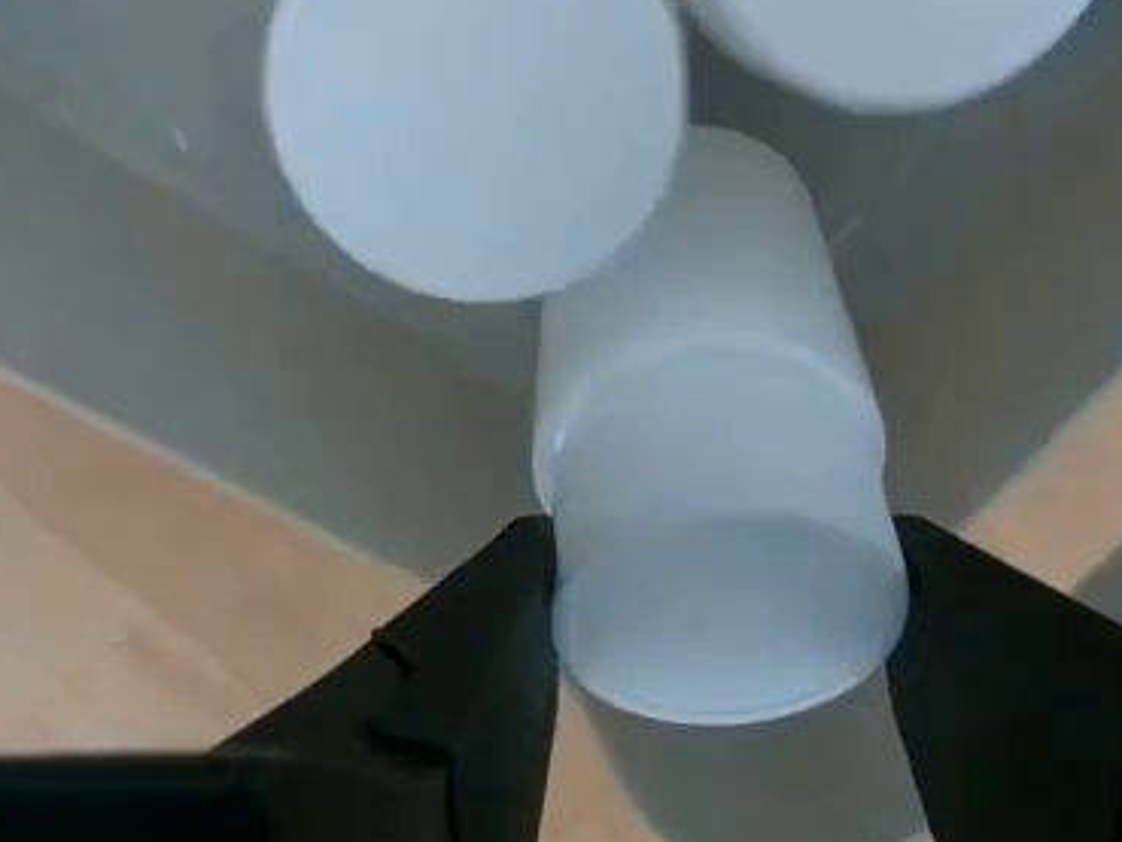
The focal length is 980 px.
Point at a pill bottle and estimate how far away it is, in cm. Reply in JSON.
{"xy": [713, 527], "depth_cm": 8.6}
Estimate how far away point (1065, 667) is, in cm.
6.9
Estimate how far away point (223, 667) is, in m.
0.207
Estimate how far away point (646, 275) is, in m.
0.112
